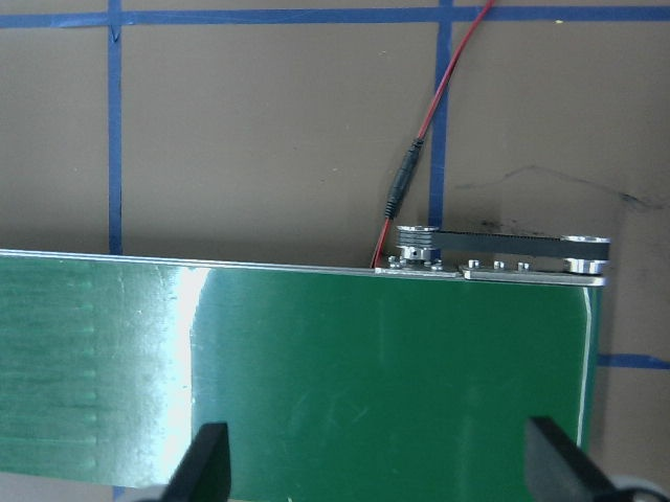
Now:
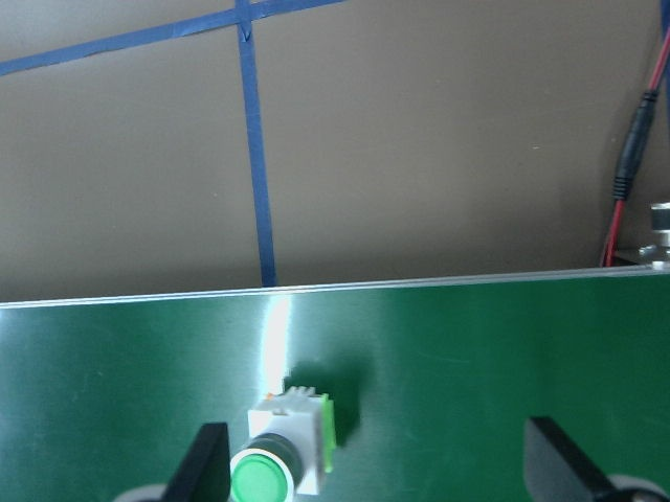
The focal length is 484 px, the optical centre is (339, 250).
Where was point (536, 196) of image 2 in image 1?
[331, 207]
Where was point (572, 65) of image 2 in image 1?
[367, 109]
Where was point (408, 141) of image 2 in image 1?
[240, 149]
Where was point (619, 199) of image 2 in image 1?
[387, 218]
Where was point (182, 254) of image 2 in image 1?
[42, 217]
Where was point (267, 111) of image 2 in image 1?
[127, 105]
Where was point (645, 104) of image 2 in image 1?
[413, 148]
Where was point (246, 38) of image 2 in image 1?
[115, 39]
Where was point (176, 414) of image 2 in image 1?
[11, 349]
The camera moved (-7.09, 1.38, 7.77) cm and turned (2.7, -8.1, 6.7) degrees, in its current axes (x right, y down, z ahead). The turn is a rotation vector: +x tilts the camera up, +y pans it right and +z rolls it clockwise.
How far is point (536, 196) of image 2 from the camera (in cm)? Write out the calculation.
In image 1: (331, 207)
Lens distortion: small
Corrected for the turn = (331, 207) rotated by (-2.7, 8.1, -6.7) degrees = (396, 227)
Disparity in x = 396 - 536 = -140 px
Pixels from centre = 396 - 339 = 57 px
Depth = (focal length · move right - pixels from centre · move ahead) / disparity = (484 · (-7.09) - 57 · 7.77) / (-140) = (-3431.56 - 442.89) / (-140) = -3874.45 / (-140) = 27.7 cm
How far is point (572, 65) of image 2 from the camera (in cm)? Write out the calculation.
In image 1: (367, 109)
Lens distortion: small
Corrected for the turn = (367, 109) rotated by (-2.7, 8.1, -6.7) degrees = (420, 125)
Disparity in x = 420 - 572 = -152 px
Pixels from centre = 420 - 339 = 81 px
Depth = (focal length · move right - pixels from centre · move ahead) / disparity = (484 · (-7.09) - 81 · 7.77) / (-152) = (-3431.56 - 629.37) / (-152) = -4060.93 / (-152) = 26.7 cm
